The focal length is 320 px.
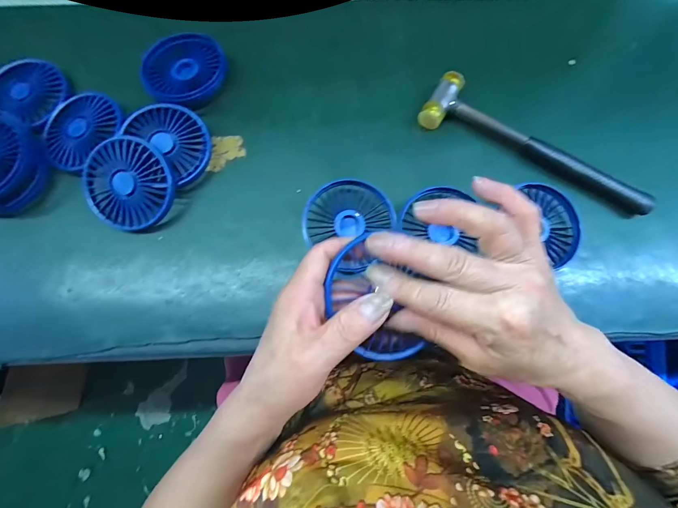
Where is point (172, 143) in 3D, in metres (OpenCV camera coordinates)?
(-0.168, -0.112, 0.327)

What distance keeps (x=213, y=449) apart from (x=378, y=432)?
0.111 m

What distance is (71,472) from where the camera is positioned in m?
0.876

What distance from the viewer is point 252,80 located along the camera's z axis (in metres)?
0.362

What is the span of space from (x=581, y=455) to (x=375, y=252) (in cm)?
18.0

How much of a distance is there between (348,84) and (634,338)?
1.271 ft

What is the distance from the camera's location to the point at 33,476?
87.7 cm

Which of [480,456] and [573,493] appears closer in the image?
[573,493]

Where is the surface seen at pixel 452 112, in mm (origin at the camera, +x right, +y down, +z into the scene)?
(120, -149, 342)

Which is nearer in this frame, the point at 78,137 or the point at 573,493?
the point at 573,493

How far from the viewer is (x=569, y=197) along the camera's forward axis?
0.317m

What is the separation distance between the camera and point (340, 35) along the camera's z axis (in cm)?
37.2

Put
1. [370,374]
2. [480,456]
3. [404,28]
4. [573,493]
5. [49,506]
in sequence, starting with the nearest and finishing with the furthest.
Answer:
1. [573,493]
2. [480,456]
3. [370,374]
4. [404,28]
5. [49,506]

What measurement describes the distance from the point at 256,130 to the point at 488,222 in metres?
0.272

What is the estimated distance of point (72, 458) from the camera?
2.913 feet

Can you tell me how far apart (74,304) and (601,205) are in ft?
1.745

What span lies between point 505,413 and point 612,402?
63mm

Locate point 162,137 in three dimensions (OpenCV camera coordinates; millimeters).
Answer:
(-177, -117, 326)

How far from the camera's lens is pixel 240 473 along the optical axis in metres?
0.226

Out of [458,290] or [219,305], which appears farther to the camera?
[219,305]

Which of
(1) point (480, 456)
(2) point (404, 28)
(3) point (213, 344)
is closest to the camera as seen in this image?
(1) point (480, 456)

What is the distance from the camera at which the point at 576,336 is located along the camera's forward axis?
0.197m

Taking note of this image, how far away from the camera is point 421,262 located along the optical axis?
0.185 m
